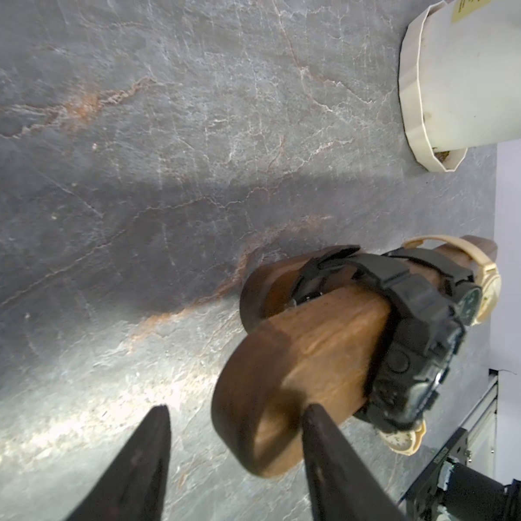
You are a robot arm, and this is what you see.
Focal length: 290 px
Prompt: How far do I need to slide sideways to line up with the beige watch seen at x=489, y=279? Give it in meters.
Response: right: 0.16 m

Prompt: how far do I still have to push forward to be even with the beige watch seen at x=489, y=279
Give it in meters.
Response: 0.09 m

